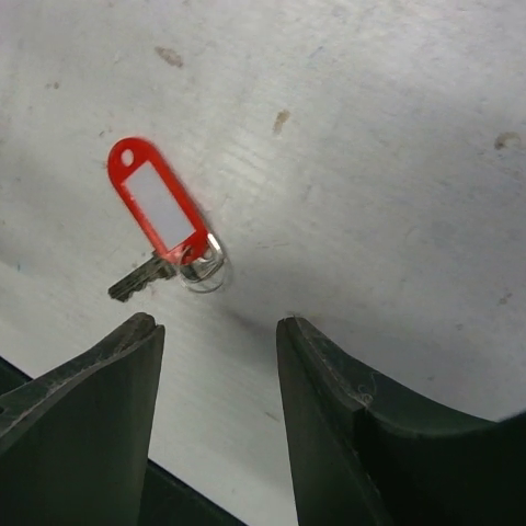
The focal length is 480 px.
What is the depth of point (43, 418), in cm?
6.5
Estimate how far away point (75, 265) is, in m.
0.193
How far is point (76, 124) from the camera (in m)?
0.172
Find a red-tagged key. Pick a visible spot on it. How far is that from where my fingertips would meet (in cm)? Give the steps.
Where the fingertips would meet: at (217, 320), depth ≈ 14.9 cm
Red-tagged key: at (147, 185), depth ≈ 16.8 cm
Ahead = object depth − fingertip depth = 16.8 − 14.9 = 1.9 cm
Right of the fingertips ≈ -2.5 cm
Down from the fingertips ≈ -4.5 cm
Total distance = √(ahead² + right² + down²) = √(1.9² + (-2.5)² + (-4.5)²) = 5.5 cm
